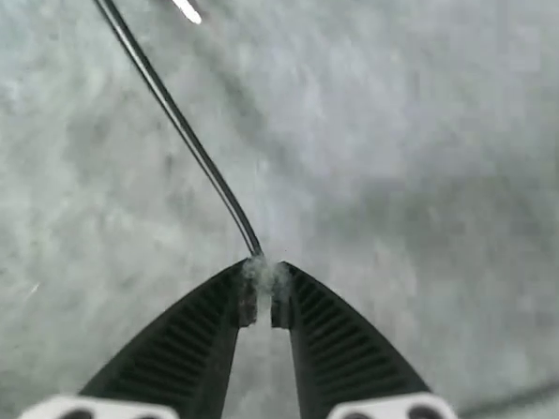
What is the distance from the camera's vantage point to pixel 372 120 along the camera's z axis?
0.13 m

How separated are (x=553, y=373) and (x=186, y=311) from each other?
0.17 m

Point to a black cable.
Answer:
(173, 112)

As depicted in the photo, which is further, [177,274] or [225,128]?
[177,274]

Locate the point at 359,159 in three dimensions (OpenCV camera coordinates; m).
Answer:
(0.026, -0.016, 0.140)

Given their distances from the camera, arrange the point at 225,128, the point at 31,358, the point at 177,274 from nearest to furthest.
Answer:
1. the point at 225,128
2. the point at 177,274
3. the point at 31,358

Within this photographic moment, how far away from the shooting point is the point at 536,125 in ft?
0.42

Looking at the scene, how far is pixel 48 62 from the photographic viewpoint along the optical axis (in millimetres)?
131

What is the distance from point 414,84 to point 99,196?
0.11 meters

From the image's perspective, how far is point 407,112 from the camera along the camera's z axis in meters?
0.13

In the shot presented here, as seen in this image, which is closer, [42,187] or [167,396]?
[167,396]

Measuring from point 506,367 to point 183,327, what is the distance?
0.15 m

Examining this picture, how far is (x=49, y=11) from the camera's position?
124mm

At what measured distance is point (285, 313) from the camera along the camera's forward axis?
0.380 feet

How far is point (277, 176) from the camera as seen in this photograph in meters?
0.14

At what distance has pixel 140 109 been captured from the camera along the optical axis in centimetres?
13.7

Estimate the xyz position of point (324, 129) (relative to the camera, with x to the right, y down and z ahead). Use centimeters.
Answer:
(1.5, -2.6, 13.6)

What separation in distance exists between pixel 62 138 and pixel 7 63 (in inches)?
1.07
